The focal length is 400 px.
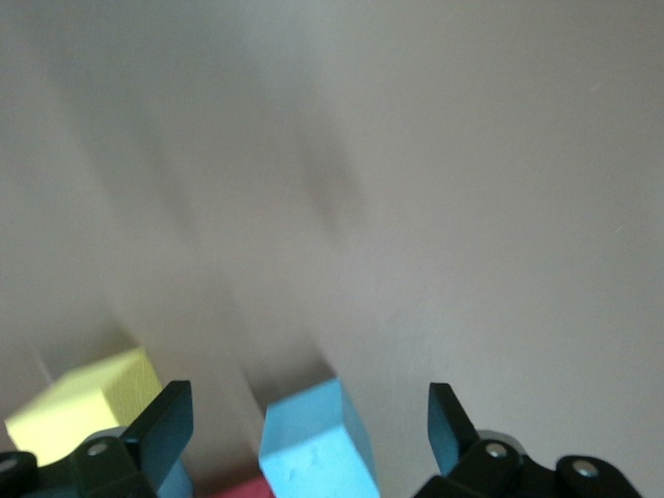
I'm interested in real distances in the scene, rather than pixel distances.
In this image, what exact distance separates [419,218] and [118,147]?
206mm

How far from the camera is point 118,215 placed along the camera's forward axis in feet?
0.887

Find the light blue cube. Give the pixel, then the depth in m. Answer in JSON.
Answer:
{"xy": [316, 441], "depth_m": 0.234}

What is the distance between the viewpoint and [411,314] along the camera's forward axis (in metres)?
0.292

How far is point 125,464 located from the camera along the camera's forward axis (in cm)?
9.9

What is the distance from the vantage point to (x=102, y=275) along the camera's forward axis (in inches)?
10.94

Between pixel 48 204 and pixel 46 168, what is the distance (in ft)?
0.078

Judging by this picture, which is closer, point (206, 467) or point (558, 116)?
point (558, 116)

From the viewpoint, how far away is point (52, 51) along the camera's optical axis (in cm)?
24.9

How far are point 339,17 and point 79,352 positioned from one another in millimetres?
292

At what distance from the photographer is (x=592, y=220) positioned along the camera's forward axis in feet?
0.930

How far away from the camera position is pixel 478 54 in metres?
0.259

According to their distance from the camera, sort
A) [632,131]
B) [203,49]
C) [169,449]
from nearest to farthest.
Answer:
1. [169,449]
2. [203,49]
3. [632,131]

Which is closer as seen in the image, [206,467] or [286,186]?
[286,186]

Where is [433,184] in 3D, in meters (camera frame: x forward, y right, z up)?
(0.274, 0.067, 0.047)

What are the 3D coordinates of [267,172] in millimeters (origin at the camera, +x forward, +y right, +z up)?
(269, -45, 54)

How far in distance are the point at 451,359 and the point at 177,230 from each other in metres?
0.218

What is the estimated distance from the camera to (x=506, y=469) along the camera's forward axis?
9.7 cm
